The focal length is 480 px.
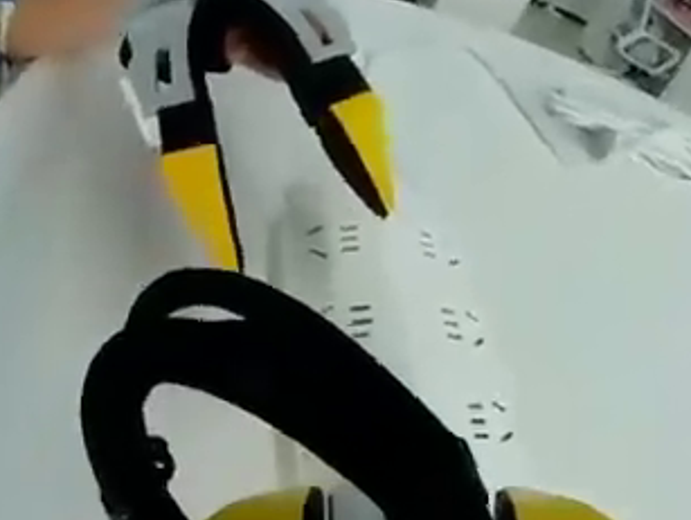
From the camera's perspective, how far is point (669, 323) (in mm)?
286

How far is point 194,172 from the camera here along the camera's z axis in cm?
17.6

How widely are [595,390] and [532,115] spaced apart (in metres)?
0.300

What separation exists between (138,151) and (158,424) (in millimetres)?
175

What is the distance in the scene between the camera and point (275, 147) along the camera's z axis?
306 millimetres

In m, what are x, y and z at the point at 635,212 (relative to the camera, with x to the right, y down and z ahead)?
(0.258, -0.046, 0.370)

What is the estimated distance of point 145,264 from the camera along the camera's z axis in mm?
226

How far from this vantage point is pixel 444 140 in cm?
35.9

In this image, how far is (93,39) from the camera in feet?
1.161

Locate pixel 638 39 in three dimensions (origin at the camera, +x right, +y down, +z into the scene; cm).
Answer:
(180.7, -146.3, 239.7)

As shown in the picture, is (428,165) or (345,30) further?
(428,165)

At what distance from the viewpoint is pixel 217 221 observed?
176 mm

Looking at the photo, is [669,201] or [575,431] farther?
[669,201]

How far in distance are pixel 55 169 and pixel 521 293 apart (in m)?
0.295

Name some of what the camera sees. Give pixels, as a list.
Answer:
- power strip (417, 311)
- black cable coil (271, 413)

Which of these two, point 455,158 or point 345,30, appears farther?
point 455,158

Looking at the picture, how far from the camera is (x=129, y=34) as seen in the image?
0.612 feet

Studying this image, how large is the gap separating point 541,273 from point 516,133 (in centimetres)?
17.0
